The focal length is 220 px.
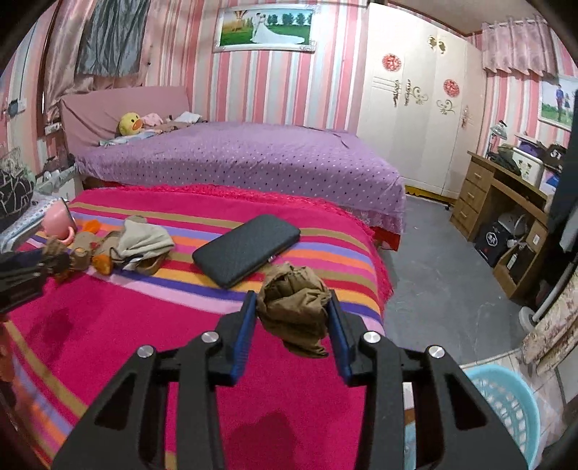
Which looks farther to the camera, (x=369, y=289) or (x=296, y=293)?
(x=369, y=289)

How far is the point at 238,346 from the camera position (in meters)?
0.07

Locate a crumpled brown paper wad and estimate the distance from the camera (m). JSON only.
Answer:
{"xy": [294, 307], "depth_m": 0.100}

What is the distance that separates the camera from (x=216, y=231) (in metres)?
0.35

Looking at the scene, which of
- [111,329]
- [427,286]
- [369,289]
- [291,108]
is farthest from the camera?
[291,108]

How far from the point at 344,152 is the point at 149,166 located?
1.05 meters

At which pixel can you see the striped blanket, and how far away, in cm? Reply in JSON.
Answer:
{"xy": [108, 325], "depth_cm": 17.7}

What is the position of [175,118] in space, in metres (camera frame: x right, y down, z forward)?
(-1.445, -1.501, 2.254)

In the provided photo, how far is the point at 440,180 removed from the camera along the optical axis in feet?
6.97

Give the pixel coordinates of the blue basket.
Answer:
(506, 405)

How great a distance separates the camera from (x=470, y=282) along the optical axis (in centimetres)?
106.1

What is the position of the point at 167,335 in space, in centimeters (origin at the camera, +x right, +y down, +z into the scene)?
(-12.7, 10.2, 19.0)

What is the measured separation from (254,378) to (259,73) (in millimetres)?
3074

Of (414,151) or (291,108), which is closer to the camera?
(414,151)

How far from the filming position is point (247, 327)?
3.44 inches

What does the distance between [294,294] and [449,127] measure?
2.76 metres

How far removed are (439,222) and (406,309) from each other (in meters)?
1.32

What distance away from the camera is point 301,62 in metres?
2.14

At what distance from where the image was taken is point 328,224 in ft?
1.25

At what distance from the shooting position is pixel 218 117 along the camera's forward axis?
2.63m
